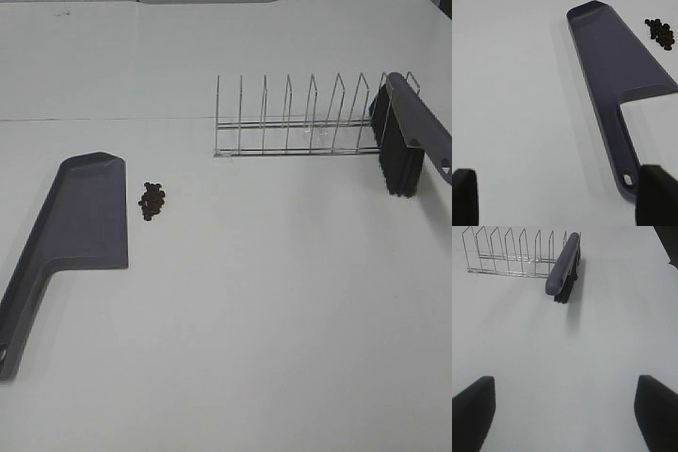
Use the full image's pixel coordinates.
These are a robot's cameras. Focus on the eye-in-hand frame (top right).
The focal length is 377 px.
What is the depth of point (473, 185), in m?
0.12
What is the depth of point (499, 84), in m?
0.52
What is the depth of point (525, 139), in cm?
45.4
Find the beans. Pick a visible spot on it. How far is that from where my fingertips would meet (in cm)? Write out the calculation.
Where the fingertips would meet: pixel (554, 193), depth ≈ 12.1 cm
Beans: pixel (661, 32), depth ≈ 56.3 cm
Ahead = object depth − fingertip depth = 56.3 − 12.1 = 44.2 cm
Right of the fingertips ≈ 15.9 cm
Down from the fingertips ≈ -12.4 cm
Distance = √(ahead² + right² + down²) = √(44.2² + 15.9² + (-12.4)²) = 48.6 cm
